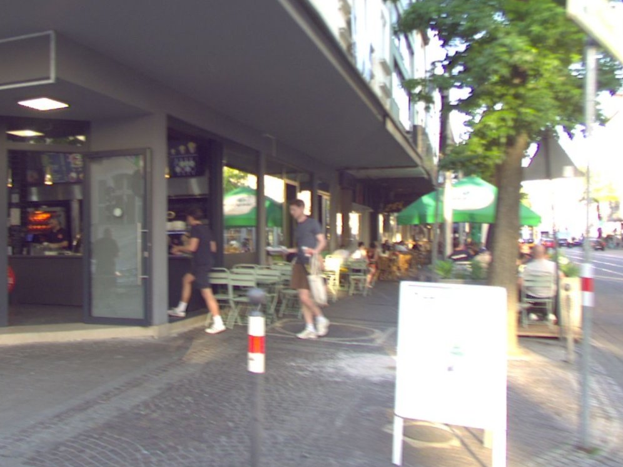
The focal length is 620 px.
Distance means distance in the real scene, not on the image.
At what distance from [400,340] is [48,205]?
8.86 meters

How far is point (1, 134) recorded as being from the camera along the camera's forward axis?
7703mm

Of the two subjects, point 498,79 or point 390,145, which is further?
point 390,145

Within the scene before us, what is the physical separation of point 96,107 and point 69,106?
1.07 ft

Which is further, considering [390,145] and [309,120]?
[390,145]

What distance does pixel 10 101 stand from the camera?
23.2 feet

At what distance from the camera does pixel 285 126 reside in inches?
473

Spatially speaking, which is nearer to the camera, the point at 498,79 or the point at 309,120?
the point at 498,79

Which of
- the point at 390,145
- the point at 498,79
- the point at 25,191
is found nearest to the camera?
the point at 498,79

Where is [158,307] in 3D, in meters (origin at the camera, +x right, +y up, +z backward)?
(-2.04, -0.97, -8.14)

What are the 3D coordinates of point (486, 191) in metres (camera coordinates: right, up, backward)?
(5.12, 1.23, -19.97)

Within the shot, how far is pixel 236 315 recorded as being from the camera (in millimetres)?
9548

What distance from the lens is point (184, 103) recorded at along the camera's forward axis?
903cm

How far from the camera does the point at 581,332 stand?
4.85 m

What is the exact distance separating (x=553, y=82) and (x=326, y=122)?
4209 mm

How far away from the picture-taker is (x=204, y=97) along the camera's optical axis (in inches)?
369

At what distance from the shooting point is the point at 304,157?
15640 mm

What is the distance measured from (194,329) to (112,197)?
7.63 feet

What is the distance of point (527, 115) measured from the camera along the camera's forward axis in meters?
7.93

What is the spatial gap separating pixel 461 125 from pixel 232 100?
47729 mm

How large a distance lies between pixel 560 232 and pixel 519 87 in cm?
233

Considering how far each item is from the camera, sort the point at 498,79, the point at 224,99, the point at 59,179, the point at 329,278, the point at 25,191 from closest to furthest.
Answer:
the point at 498,79
the point at 329,278
the point at 224,99
the point at 25,191
the point at 59,179

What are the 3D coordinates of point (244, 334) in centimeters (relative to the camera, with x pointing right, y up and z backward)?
(-97, -142, -897)
